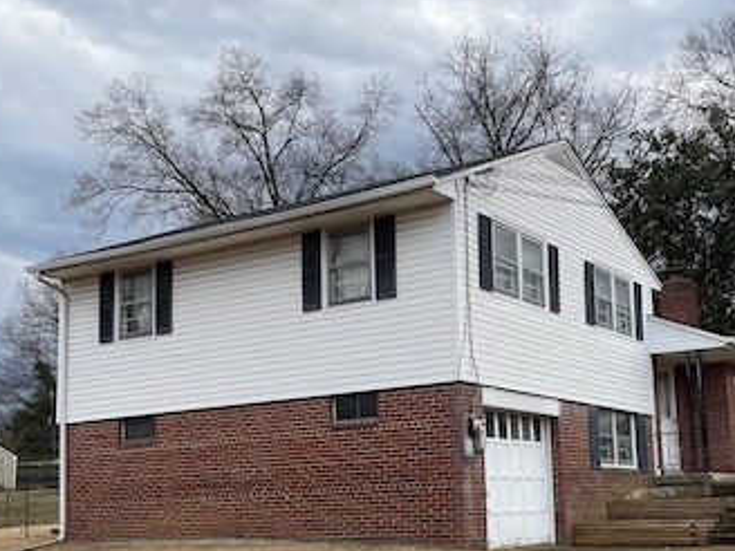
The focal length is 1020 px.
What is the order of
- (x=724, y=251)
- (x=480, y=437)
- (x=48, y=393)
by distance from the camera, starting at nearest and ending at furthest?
(x=480, y=437) → (x=724, y=251) → (x=48, y=393)

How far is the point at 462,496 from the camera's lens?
13.9 metres

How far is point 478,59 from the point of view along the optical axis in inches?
1476

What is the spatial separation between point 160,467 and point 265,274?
3.81 m

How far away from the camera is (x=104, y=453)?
17.9 meters

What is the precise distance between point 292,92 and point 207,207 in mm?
5429

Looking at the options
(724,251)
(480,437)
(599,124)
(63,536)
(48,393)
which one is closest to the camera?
(480,437)

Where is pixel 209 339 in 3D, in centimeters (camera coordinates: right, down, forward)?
(-256, 106, 1680)

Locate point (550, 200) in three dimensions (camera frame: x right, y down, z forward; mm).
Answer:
(3153, -1283, 17642)

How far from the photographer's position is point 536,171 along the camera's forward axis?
17.4 metres

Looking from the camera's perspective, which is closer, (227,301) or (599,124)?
(227,301)

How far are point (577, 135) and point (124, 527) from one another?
24643mm

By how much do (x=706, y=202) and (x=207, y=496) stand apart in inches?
648

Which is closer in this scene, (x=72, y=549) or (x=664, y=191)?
(x=72, y=549)

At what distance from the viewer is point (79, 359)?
726 inches

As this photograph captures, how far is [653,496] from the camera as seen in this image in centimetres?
1820

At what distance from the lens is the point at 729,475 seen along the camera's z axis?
19.5 meters

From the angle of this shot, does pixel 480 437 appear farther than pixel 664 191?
No

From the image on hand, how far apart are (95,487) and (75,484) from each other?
0.47m

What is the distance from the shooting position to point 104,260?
58.3ft

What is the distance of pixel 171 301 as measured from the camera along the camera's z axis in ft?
56.8

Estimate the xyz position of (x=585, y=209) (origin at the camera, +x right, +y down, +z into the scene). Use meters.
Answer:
(4.04, -1.21, 18.84)

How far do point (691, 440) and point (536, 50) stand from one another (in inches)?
778
